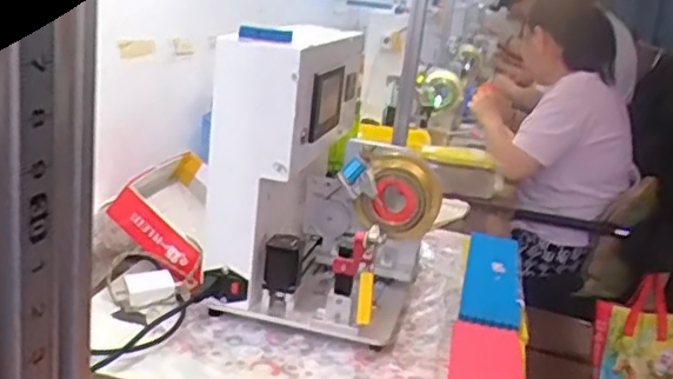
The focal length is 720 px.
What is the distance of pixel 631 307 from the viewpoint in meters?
1.587

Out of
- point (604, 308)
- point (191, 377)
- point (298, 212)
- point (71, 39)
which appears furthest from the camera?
point (604, 308)

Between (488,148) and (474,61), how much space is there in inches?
44.86

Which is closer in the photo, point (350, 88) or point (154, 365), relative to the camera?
point (154, 365)

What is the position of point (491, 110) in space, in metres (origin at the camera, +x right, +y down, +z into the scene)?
(0.382, -0.196, 1.775)

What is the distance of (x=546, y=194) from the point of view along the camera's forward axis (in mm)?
1654

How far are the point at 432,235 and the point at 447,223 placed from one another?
0.374 feet

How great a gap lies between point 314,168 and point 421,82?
0.995m

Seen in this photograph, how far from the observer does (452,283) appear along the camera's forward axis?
1.073 meters

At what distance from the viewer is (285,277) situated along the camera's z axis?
871mm

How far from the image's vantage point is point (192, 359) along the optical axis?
803 millimetres

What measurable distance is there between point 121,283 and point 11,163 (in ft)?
2.697

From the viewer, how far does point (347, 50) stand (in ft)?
3.527

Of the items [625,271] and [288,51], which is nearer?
[288,51]

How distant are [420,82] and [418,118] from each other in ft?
0.379

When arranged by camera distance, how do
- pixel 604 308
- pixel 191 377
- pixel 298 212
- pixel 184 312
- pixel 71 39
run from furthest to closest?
pixel 604 308
pixel 71 39
pixel 298 212
pixel 184 312
pixel 191 377

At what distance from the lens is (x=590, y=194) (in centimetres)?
156.8

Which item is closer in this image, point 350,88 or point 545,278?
point 350,88

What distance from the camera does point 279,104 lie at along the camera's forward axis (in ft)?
2.660

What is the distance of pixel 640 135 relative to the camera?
2701mm

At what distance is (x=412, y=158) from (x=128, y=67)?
57.6 centimetres

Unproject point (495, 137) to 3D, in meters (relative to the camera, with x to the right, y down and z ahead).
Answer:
(0.395, -0.130, 1.781)

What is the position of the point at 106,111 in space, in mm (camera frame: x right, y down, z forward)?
(-408, -139, 1277)
